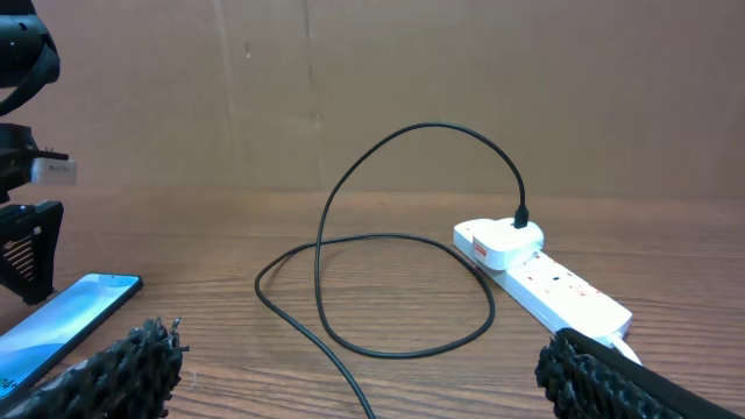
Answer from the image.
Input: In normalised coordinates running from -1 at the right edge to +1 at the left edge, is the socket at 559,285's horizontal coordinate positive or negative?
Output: Negative
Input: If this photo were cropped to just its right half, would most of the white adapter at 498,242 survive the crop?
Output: Yes
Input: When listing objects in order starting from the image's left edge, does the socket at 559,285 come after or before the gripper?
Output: After
